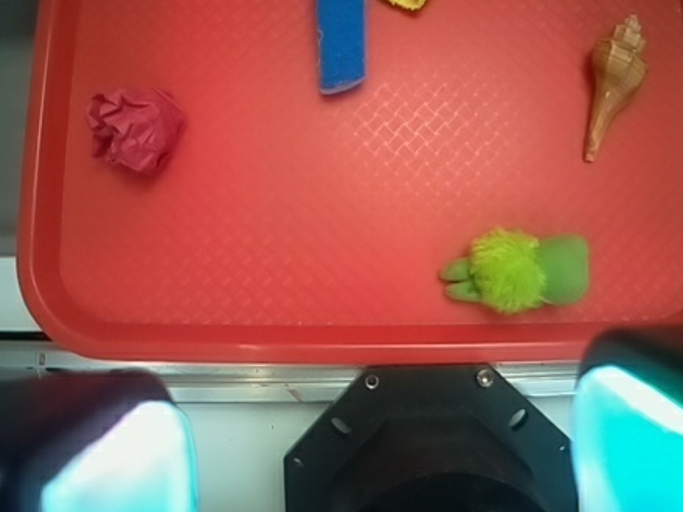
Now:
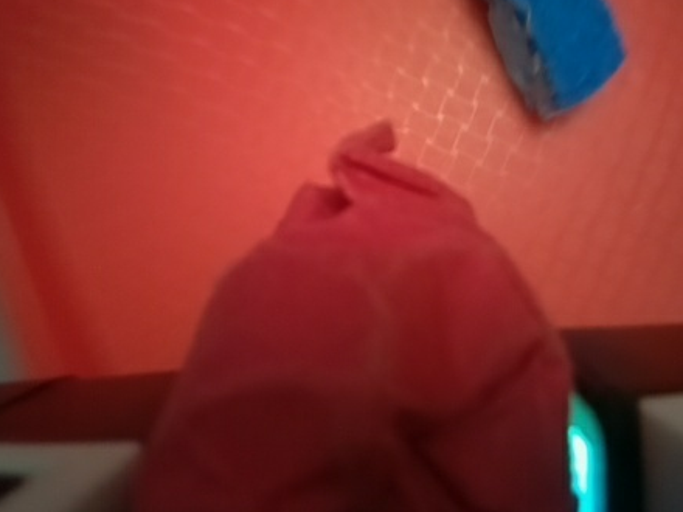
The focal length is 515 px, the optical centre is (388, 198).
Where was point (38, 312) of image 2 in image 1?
[58, 83]
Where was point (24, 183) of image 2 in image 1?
[81, 22]
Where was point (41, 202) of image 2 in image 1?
[84, 34]
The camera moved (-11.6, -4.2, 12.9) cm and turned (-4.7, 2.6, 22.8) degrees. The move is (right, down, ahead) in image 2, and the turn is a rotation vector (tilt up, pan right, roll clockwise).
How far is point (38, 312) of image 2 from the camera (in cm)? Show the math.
Match in image 1: (58, 83)
Lens distortion: too large to triangulate
Estimated depth ≈ 14.8 cm
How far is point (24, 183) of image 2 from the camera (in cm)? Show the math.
Match in image 1: (81, 22)
Lens distortion: too large to triangulate
Estimated depth ≈ 15.0 cm
